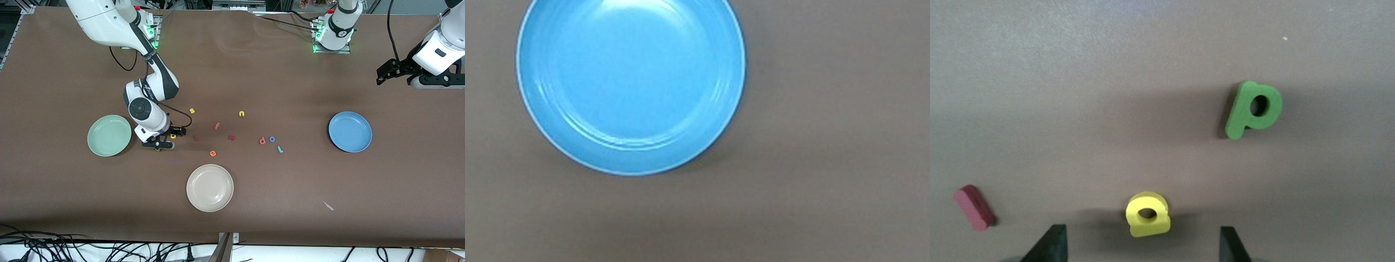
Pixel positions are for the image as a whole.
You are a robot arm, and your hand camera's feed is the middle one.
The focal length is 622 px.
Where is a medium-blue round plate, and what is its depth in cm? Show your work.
Position in the image: (631, 60)
Edges: (517, 61), (745, 61)
Apparent size = 745 - 517 = 228 px
Physical size ~ 19.8 cm
Depth = focal length * physical size / apparent size = 622 * 19.8 / 228 = 54.0 cm
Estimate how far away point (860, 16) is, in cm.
55.5
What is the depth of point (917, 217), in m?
0.579
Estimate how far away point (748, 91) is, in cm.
56.3
